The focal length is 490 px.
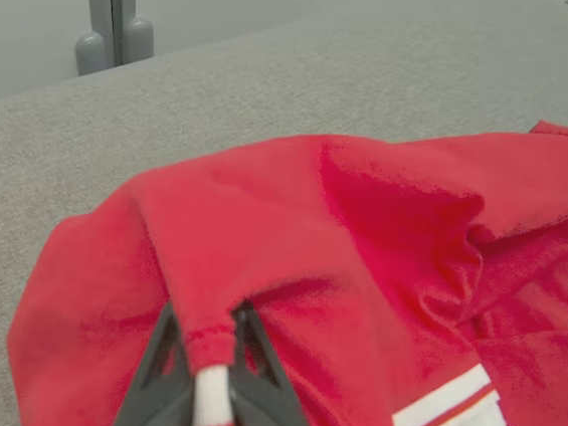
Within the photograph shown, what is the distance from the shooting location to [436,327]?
0.229 m

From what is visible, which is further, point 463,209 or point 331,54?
point 331,54

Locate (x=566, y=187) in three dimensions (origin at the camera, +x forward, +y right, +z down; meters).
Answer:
(0.276, 0.146, -0.012)

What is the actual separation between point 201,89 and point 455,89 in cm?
19.7

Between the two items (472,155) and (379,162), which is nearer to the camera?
(379,162)

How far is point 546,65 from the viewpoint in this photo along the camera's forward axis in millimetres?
471

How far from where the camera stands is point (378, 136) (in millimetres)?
345

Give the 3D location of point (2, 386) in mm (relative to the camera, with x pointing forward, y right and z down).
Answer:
(183, -116, 71)

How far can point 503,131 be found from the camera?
383mm

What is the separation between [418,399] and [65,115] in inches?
10.70

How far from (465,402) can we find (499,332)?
64 mm

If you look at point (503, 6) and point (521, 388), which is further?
point (503, 6)

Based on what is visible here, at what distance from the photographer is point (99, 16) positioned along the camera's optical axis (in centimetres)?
61.1

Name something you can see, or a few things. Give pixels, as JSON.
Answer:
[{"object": "garment", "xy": [343, 224]}]

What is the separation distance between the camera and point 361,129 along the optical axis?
34.7 cm

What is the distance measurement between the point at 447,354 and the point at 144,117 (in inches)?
9.07

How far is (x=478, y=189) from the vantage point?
241 millimetres

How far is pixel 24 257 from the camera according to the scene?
229mm
